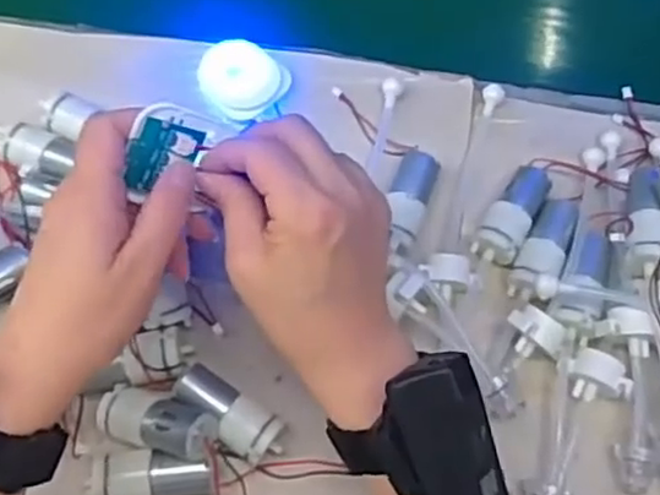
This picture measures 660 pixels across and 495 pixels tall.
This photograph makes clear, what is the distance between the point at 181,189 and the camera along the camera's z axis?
358 mm

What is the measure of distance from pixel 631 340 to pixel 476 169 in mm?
137

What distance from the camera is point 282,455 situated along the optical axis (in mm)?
428

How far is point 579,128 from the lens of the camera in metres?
0.50

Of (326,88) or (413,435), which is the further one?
(326,88)

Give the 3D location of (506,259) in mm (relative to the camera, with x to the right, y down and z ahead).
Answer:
(102, 7, 452)

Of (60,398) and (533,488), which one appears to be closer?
(60,398)

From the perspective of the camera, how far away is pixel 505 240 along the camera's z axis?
447mm

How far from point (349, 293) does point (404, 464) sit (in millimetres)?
71

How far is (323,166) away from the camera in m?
0.34

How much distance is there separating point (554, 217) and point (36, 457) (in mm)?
294

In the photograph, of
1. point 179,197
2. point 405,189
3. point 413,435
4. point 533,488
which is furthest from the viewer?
point 405,189

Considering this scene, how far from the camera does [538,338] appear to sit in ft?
1.38

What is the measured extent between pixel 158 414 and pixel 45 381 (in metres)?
0.09

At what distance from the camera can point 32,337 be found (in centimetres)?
32.4

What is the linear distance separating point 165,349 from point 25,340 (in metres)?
0.11

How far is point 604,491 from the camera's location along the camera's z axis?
0.42m

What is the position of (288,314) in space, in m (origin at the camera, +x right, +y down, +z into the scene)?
(-0.017, 0.028, 0.339)

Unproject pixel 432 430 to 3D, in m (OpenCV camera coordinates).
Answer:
(0.040, 0.070, 0.308)

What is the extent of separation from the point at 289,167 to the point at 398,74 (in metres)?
0.20

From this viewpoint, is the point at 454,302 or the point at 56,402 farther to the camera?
the point at 454,302

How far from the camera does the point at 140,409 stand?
1.370 ft

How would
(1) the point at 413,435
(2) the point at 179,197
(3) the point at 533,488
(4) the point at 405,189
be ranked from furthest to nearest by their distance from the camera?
(4) the point at 405,189, (3) the point at 533,488, (2) the point at 179,197, (1) the point at 413,435
